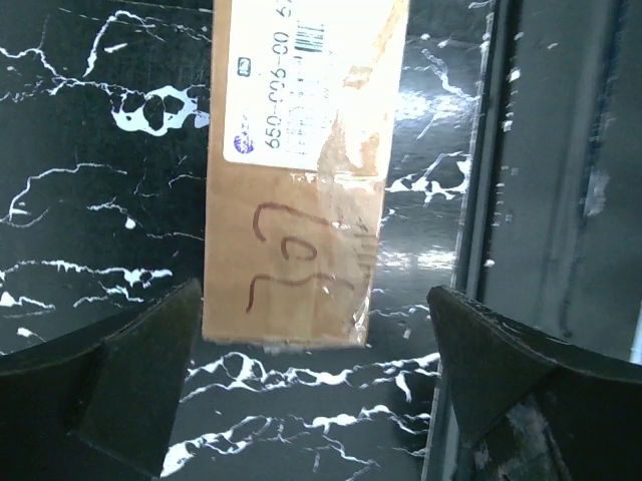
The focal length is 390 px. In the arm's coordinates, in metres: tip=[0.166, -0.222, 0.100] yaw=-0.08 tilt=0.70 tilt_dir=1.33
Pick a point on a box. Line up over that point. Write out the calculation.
Box: at (306, 72)
Where the gripper would land: (313, 283)
Error right in the picture ≈ -0.003 m
Error up in the picture ≈ 0.083 m
Picture right, in the arm's axes = (cos(yaw), sin(yaw)) = (cos(-0.08), sin(-0.08)) = (0.997, -0.080)
Picture up, in the arm's axes = (-sin(yaw), cos(yaw)) = (0.080, 0.997)
Move = error right × picture right + error up × picture up = -0.003 × (0.997, -0.080) + 0.083 × (0.080, 0.997) = (0.004, 0.083) m
Target = tip + move = (0.166, -0.222) + (0.004, 0.083) = (0.170, -0.139) m
Length of the move = √(0.004² + 0.083²) = 0.083 m
Lined up before moving (within 0.02 m)? 0.083 ≥ 0.02, so no
